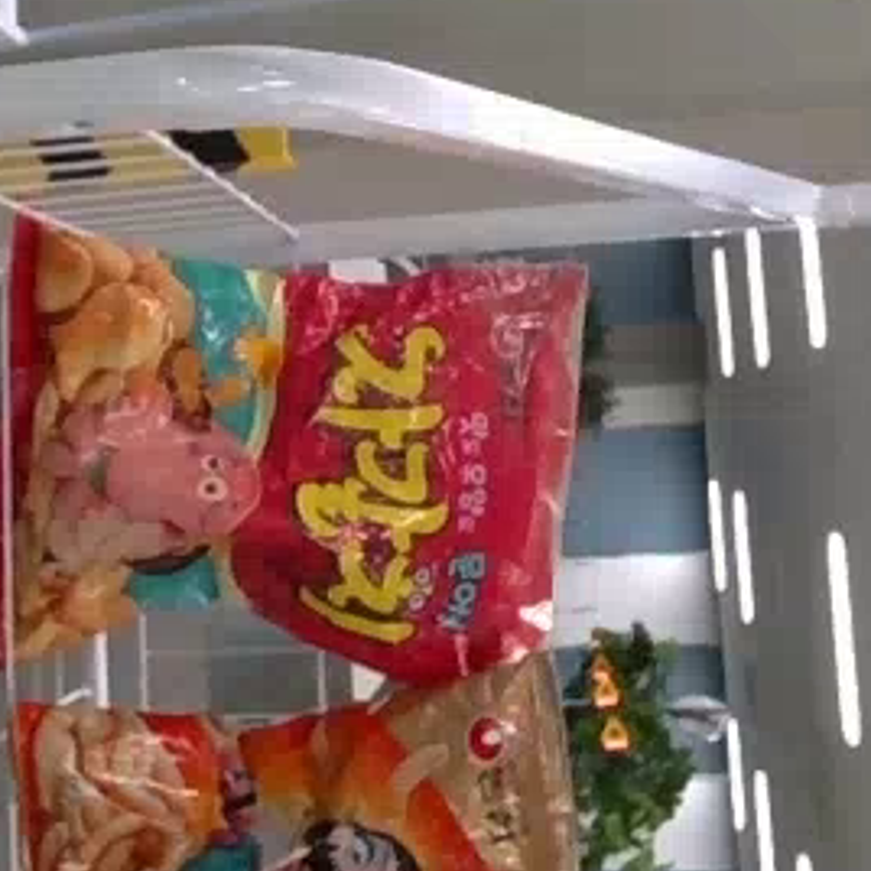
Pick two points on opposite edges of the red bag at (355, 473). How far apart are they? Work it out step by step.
Physical size ≈ 20.3 cm
Edges: (13, 447), (564, 490)
Size in pixels = sqrt((564 - 13)^2 + (490 - 447)^2) = 553 px
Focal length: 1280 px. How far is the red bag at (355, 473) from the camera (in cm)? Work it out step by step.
Distance from the camera = focal length * physical size / size in pixels = 1280 * 20.3 / 553 = 47.0 cm
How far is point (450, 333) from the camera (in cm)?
48.0
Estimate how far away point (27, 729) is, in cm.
45.7
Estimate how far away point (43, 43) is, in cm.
164.9
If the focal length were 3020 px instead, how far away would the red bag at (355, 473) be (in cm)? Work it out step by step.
Distance from the camera = focal length * physical size / size in pixels = 3020 * 20.3 / 553 = 110.9 cm
